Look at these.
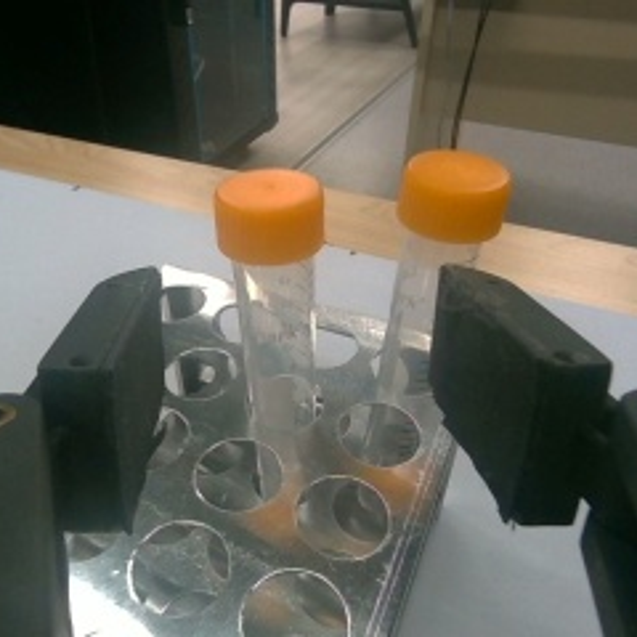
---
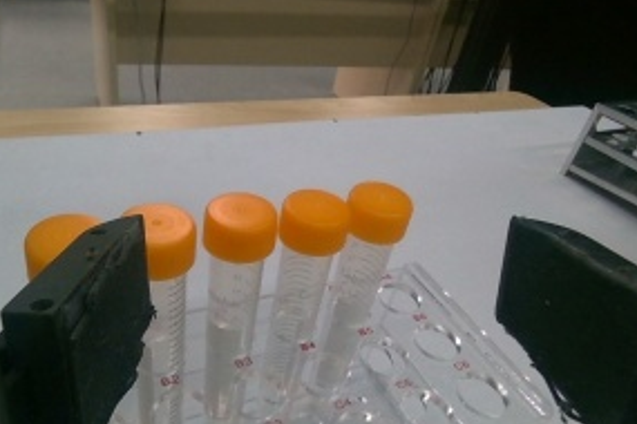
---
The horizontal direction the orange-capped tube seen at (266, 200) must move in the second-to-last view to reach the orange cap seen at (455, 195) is right.
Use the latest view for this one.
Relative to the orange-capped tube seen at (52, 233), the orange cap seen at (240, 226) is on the right in the image.
